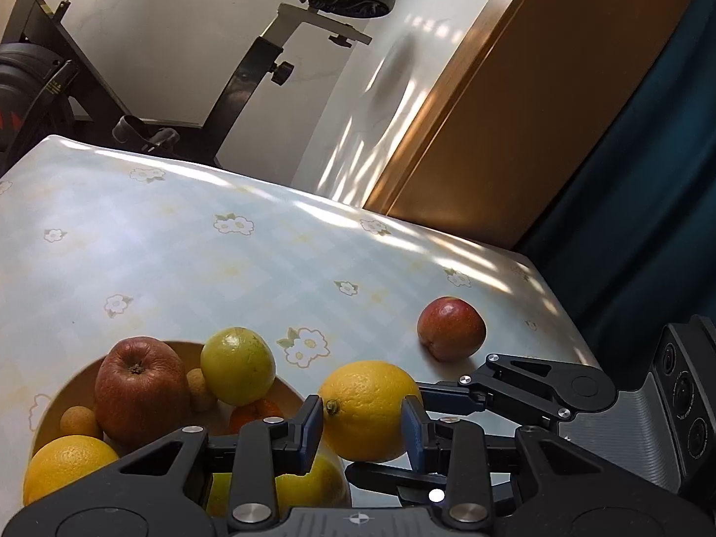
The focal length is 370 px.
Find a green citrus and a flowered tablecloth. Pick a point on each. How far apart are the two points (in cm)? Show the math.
Green citrus: pixel (238, 366), depth ≈ 19.9 cm
Flowered tablecloth: pixel (170, 240), depth ≈ 31.4 cm
Gap across the image ≈ 15.2 cm
Depth gap = 31.4 − 19.9 = 11.5 cm
Distance = √(gap across the image² + depth gap²) = √(15.2² + 11.5²) = 19.1 cm
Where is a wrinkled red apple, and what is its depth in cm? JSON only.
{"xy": [141, 390], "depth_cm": 16.0}
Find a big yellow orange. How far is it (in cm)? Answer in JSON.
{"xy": [367, 410], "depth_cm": 15.9}
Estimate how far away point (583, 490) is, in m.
0.059
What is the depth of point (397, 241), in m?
0.497
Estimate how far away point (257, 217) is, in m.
0.395
